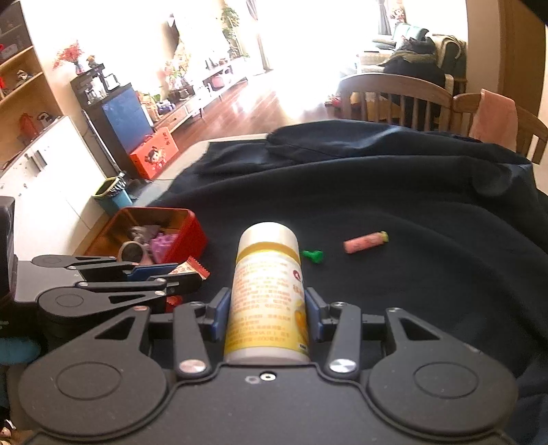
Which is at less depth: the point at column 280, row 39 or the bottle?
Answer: The bottle.
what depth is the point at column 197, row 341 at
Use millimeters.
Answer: 68 mm.
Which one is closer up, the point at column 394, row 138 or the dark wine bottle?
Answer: I can't see the dark wine bottle here.
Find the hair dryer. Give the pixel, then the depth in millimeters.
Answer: This photo doesn't show any hair dryer.
